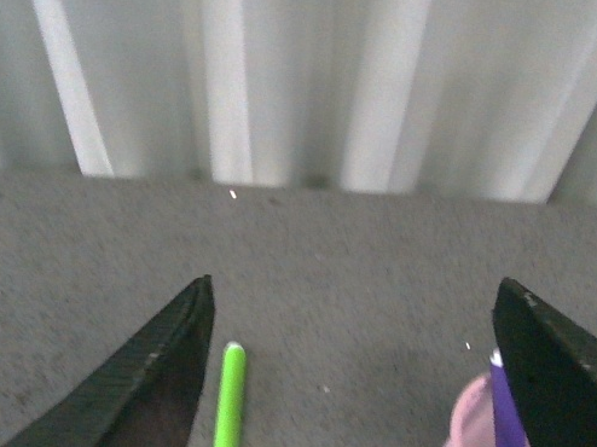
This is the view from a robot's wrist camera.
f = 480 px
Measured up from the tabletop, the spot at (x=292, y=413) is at 0.000 m.
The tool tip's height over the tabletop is 0.249 m.
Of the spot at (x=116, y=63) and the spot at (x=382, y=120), the spot at (x=382, y=120) is lower.
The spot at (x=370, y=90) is 0.124 m above the tabletop.
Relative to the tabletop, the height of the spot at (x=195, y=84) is 0.096 m.
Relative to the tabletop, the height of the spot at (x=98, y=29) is 0.166 m.
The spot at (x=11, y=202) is 0.000 m above the tabletop.
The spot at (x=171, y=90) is 0.086 m above the tabletop.
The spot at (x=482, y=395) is 0.100 m above the tabletop.
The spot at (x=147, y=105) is 0.079 m above the tabletop.
